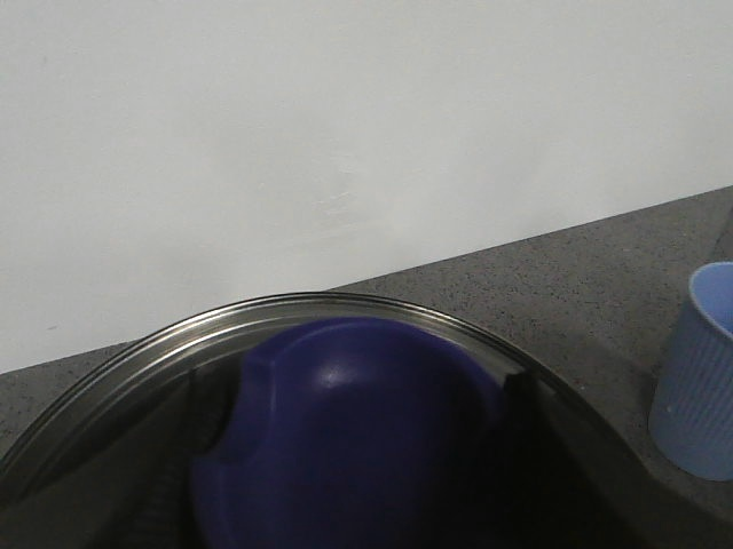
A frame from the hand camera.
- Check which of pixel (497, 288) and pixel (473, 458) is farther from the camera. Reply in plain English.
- Pixel (497, 288) lies farther out.
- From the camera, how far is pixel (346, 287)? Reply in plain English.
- I'd estimate 0.440 m.
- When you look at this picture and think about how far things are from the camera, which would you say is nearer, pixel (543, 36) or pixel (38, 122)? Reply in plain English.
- Pixel (38, 122) is in front.
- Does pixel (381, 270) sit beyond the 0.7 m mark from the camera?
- no
